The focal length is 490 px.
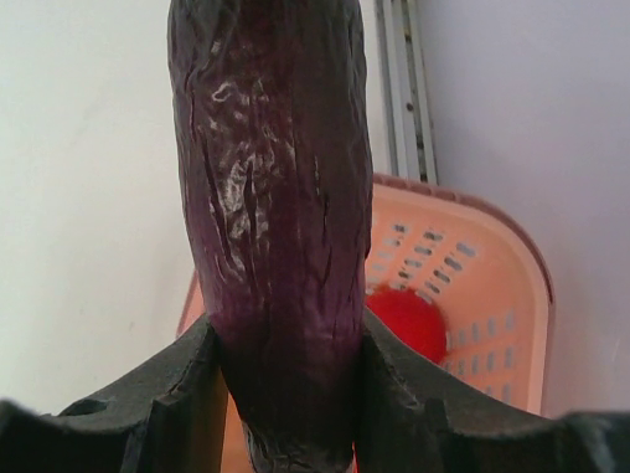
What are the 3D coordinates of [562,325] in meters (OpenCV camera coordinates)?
(0.149, 0.054, 0.294)

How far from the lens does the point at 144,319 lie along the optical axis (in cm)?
42.2

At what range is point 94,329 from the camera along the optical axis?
41.5 centimetres

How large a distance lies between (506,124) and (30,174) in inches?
16.94

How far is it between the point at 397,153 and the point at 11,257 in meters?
0.385

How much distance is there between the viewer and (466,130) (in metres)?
0.440

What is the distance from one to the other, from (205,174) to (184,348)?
37 millimetres

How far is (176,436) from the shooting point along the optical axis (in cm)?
6.8

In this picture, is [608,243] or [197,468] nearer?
[197,468]

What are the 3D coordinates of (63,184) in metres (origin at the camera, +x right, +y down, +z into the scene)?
(-0.243, -0.051, 0.460)

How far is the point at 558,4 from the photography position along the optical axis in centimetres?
30.5

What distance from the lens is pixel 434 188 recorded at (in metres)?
0.291

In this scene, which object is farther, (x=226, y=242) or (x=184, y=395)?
(x=226, y=242)

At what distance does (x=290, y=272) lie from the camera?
98 millimetres

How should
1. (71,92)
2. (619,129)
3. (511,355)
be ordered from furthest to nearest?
(71,92) → (511,355) → (619,129)

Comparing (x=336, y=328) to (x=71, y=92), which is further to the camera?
(x=71, y=92)

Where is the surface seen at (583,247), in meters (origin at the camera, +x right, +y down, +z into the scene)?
(0.150, 0.006, 0.276)

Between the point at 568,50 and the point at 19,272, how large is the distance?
0.462 metres

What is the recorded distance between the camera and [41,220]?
1.462 ft

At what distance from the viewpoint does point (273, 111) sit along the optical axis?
0.091 metres

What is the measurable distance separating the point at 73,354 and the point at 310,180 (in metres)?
0.392

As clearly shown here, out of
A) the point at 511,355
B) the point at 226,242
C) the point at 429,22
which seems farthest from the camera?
the point at 429,22

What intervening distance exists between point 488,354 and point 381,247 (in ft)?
0.325
